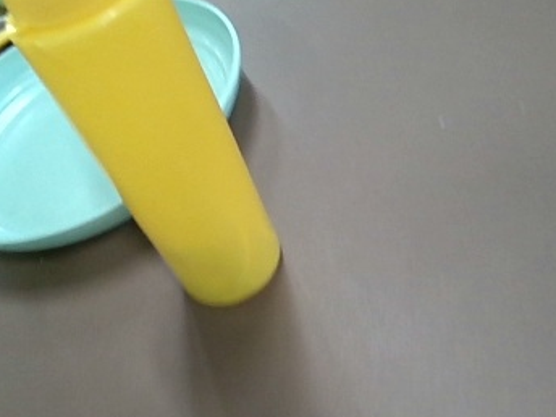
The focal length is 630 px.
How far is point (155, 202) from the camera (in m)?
0.216
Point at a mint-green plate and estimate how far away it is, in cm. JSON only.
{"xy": [10, 180], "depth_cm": 35.9}
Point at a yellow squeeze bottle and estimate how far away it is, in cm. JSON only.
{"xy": [96, 26], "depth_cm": 16.5}
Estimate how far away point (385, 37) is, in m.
0.347
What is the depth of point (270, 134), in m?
0.327
